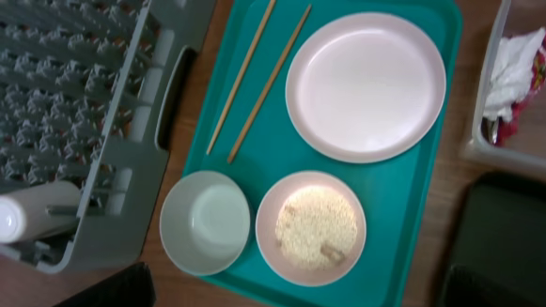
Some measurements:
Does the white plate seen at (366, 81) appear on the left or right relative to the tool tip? Right
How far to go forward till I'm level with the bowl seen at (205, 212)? 10.6 in
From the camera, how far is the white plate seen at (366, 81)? 14.7 in
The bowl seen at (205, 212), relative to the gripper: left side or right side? Left
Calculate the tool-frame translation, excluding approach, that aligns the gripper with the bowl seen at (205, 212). Left 4.9 in, down 5.9 in
